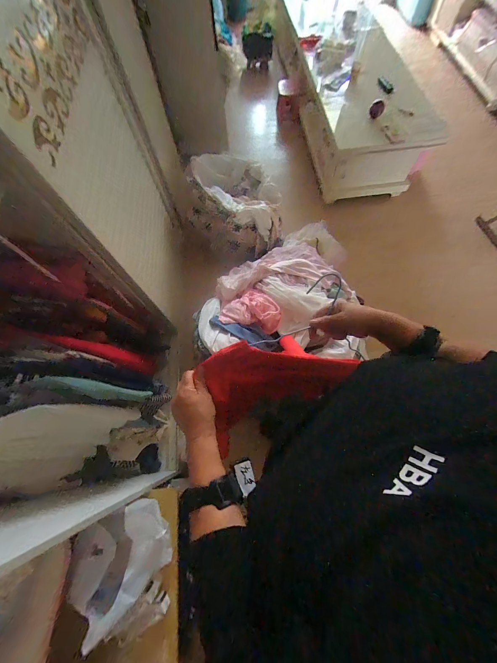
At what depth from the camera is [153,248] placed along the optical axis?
58.53 inches

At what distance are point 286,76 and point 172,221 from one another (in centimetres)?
175.2

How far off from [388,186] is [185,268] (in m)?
1.53

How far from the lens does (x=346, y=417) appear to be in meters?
0.42

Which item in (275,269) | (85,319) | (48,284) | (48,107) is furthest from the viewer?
(275,269)

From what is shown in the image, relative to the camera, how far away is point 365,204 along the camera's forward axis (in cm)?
183.2

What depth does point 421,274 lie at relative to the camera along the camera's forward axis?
1.86 metres

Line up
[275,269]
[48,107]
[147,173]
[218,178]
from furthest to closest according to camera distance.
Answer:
1. [218,178]
2. [147,173]
3. [275,269]
4. [48,107]

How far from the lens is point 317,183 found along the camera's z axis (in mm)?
1731

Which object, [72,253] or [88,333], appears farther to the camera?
[88,333]

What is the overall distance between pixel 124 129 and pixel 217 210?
1.611ft

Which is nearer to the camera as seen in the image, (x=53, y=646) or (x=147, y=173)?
(x=53, y=646)

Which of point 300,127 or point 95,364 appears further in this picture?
point 300,127

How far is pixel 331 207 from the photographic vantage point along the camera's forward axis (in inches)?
74.93

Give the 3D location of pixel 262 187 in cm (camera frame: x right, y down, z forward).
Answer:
(9.3, -98.3, 166.0)

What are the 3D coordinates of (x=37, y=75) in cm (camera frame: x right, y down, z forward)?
(-47.7, -58.0, 55.0)

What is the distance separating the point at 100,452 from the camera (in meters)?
0.95

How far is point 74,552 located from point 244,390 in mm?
724

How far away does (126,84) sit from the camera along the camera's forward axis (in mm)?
970

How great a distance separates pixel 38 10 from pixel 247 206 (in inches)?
35.34

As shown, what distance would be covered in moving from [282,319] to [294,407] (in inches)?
19.34

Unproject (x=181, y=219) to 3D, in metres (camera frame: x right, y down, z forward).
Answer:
(-0.381, -0.636, 1.382)

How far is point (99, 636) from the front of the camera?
1.879 feet
